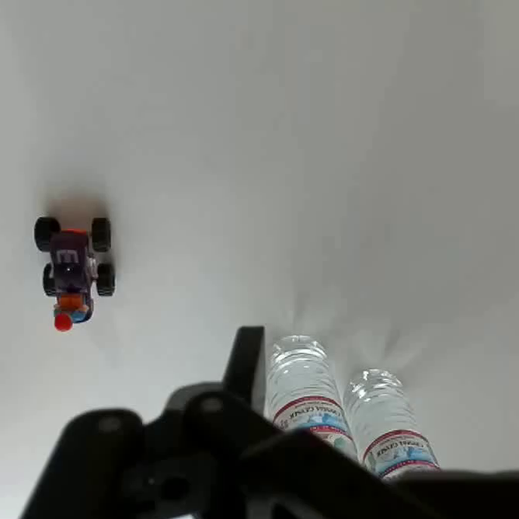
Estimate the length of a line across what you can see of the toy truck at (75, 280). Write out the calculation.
Actual size ~ 7.3 cm
Endpoints: (71, 228), (80, 322)
Size in the image = sqrt((80 - 71)**2 + (322 - 228)**2) = 94 px
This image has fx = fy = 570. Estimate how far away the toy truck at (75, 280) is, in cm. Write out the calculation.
Depth = focal length * actual size / size in the image = 570 * 7.3 / 94 = 44.3 cm
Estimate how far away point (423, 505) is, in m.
0.08
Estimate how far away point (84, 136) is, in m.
0.44
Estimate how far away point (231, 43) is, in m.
0.42
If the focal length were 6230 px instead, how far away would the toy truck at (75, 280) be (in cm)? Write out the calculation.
Depth = focal length * actual size / size in the image = 6230 * 7.3 / 94 = 483.8 cm
